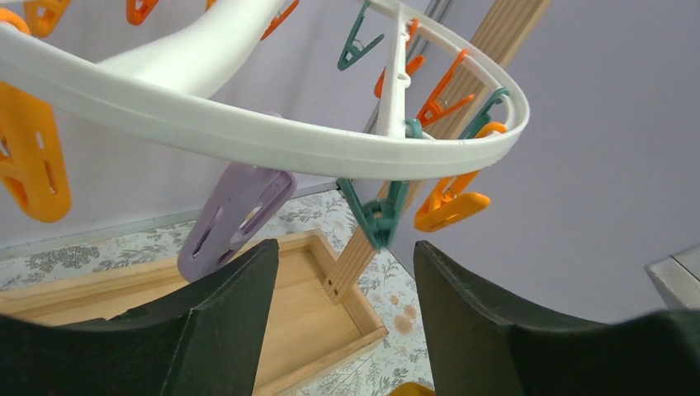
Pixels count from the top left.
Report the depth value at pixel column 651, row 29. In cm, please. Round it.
about 50 cm
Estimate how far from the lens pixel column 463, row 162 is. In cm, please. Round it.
about 15 cm
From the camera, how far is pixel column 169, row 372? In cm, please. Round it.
about 6 cm
